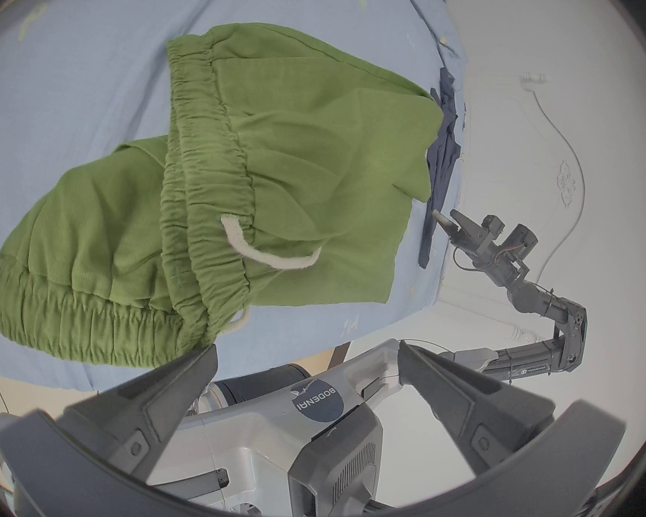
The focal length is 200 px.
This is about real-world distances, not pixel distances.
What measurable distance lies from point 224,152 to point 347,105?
0.115 m

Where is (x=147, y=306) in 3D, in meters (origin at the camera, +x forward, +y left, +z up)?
(0.095, 0.111, -0.032)

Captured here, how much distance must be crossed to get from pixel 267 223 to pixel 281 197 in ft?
0.052

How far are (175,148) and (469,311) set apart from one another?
42.02 inches

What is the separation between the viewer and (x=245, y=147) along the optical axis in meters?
0.091

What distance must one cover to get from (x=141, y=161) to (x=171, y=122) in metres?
0.029

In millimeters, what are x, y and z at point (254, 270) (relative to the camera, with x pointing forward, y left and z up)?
(104, 37, -7)

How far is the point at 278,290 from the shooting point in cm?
16.4

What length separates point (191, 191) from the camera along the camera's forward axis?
75 mm

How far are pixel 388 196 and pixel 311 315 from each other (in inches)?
8.42

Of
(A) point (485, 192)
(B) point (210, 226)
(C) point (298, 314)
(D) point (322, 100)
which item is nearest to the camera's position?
(B) point (210, 226)

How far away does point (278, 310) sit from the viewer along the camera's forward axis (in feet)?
0.649

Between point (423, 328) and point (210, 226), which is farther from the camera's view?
point (423, 328)

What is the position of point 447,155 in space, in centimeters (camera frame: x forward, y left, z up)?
(55.5, -42.6, 34.3)

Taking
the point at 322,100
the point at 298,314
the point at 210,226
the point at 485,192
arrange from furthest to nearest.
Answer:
the point at 485,192, the point at 298,314, the point at 322,100, the point at 210,226

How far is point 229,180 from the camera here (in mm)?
84

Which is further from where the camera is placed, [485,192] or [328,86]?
[485,192]

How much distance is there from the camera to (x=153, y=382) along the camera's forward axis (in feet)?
0.149

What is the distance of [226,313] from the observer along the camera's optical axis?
9.2 centimetres

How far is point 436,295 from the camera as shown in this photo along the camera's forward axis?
857mm

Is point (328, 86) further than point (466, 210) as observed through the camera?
No

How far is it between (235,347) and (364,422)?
211 mm

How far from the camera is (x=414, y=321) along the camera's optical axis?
945 mm
